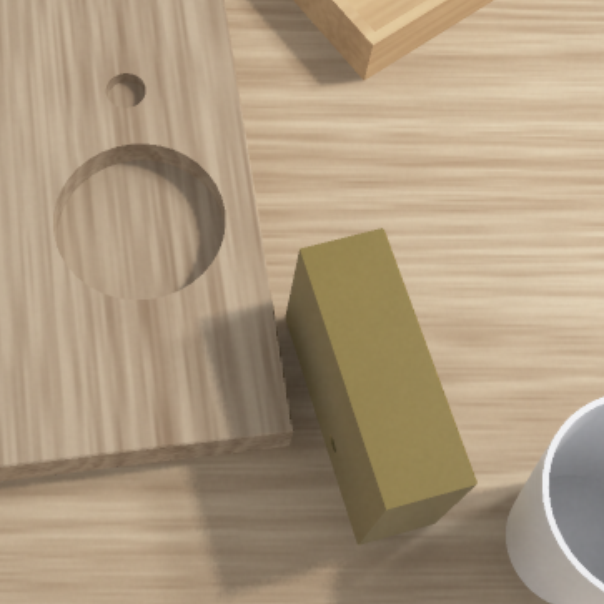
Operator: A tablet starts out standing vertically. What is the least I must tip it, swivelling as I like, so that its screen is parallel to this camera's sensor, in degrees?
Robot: 68°
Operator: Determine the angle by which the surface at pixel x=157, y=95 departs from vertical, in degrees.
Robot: 90°
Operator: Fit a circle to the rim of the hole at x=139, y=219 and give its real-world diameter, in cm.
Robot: 5 centimeters
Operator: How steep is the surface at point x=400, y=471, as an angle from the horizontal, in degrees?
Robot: 0°
